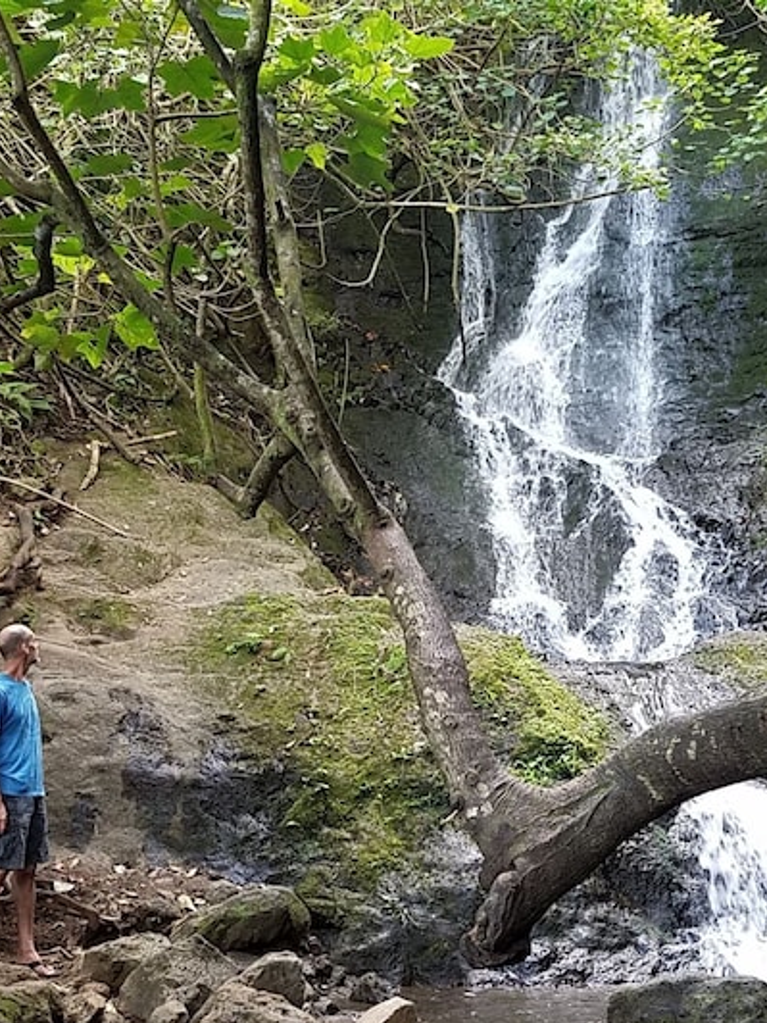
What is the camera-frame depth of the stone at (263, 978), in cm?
508.2
